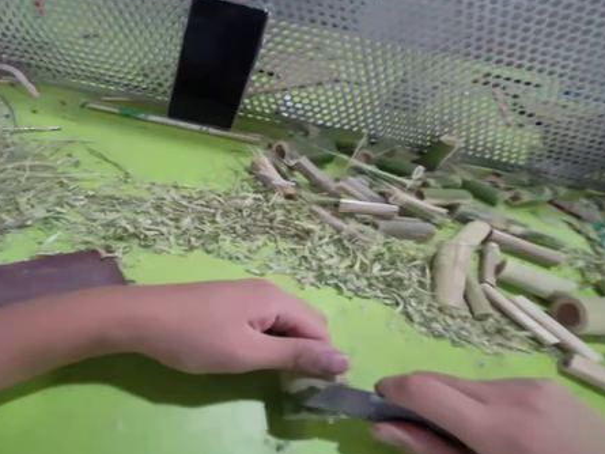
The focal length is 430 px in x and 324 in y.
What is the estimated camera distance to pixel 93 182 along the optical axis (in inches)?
13.87

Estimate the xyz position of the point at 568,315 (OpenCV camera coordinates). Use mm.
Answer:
(205, 92, 379)

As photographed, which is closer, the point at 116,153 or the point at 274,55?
the point at 116,153

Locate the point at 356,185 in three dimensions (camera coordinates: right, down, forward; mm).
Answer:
(49, -53, 424)

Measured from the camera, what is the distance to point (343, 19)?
3.600ft

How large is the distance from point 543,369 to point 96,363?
0.30m

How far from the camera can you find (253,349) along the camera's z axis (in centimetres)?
21.7

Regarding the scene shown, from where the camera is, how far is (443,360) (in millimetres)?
321

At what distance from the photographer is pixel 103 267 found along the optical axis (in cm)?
28.6

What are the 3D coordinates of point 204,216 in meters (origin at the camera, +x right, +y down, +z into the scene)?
(-0.083, -0.012, 0.354)

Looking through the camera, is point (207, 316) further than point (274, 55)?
No

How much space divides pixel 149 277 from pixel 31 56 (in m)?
1.26

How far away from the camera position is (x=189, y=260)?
319 millimetres

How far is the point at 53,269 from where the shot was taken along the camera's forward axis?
0.27m

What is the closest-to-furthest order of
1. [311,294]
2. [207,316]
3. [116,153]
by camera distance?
1. [207,316]
2. [311,294]
3. [116,153]

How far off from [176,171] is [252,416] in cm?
27.9

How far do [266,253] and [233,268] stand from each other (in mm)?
34

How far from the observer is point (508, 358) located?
0.34 meters

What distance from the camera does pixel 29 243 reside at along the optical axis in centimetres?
28.2

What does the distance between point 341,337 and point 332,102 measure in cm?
115.2

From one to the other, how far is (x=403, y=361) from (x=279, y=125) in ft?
1.22

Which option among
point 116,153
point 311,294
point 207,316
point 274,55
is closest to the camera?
point 207,316
